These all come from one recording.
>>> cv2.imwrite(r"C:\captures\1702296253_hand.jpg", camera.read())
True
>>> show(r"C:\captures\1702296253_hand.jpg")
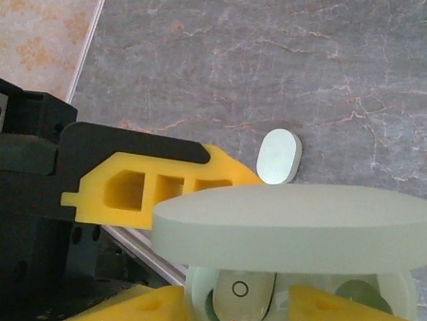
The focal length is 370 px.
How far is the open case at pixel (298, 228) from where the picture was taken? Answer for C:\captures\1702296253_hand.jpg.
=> roughly 6cm
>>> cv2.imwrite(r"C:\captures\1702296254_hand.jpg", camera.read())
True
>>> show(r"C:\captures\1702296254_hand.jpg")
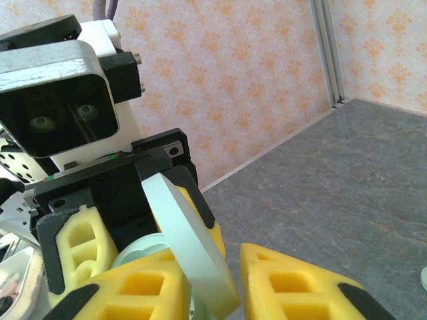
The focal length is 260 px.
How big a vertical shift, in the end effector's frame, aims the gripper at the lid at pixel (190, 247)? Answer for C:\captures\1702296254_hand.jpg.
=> 2cm up
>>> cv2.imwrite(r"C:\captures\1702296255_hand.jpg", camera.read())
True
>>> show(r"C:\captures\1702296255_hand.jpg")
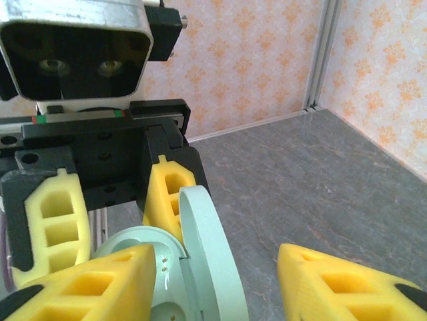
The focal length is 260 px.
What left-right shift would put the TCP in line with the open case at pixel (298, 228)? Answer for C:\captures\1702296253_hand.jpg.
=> 1cm to the right
